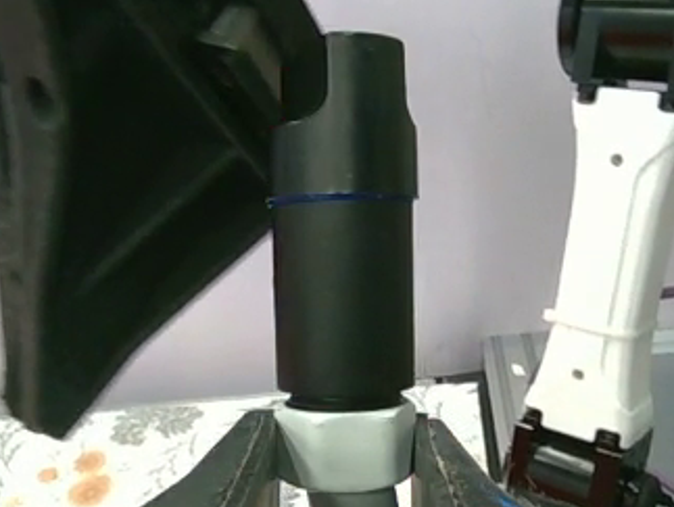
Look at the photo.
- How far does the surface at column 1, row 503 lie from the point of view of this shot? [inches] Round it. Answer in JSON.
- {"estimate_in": 28}
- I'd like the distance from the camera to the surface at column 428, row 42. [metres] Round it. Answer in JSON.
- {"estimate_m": 0.67}
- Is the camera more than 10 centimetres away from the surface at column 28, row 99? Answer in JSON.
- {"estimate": true}
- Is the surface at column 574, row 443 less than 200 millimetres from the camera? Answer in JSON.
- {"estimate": false}
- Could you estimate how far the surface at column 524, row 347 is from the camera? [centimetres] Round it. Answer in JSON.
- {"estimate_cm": 79}
